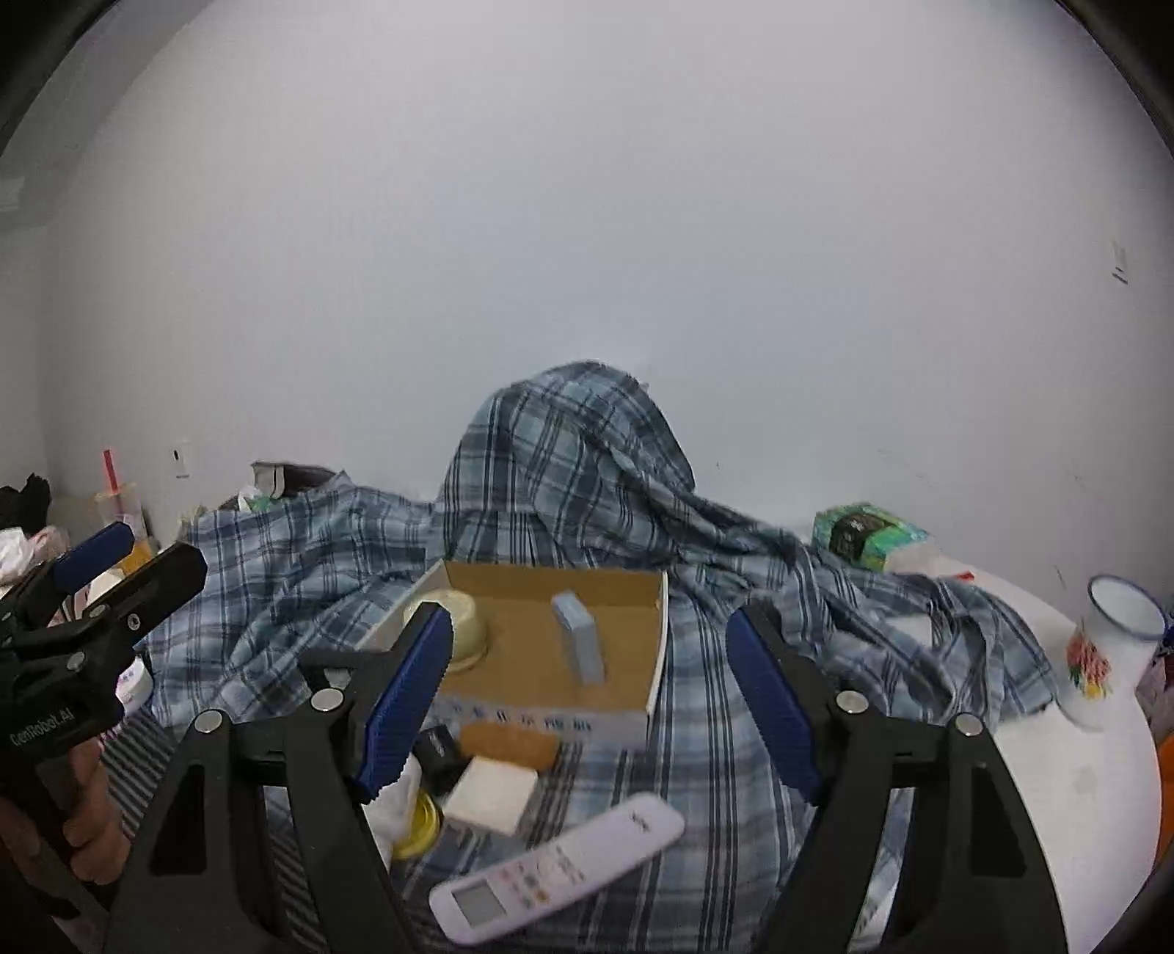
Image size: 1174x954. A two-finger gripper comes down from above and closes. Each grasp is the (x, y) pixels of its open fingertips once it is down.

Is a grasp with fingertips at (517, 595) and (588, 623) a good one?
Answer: No

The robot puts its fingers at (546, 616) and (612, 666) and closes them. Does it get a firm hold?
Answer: Yes

